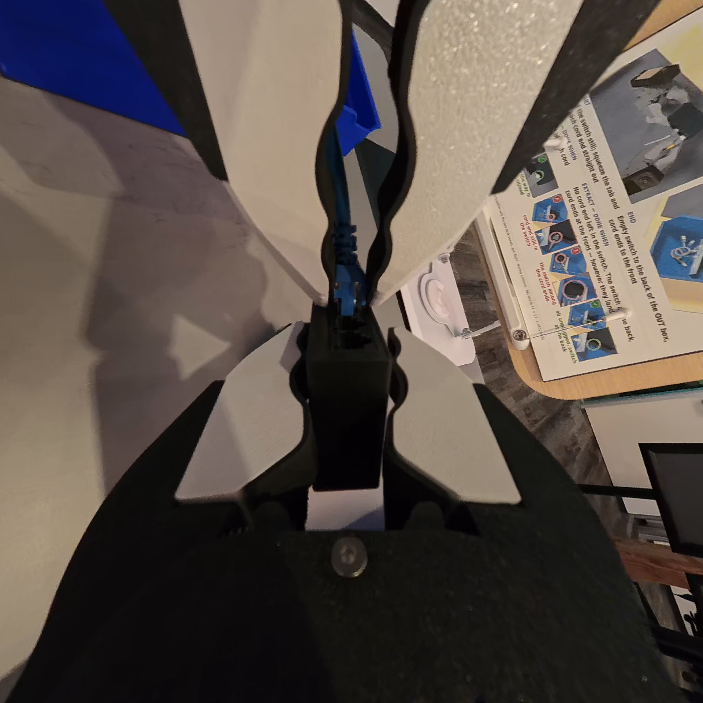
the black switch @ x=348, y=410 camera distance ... 3.5 inches
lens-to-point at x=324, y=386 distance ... 3.4 inches
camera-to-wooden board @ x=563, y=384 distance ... 11.9 inches
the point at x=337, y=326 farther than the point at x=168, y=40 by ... 2.1 inches
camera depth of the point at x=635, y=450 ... 119.9 inches
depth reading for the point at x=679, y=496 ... 27.0 inches
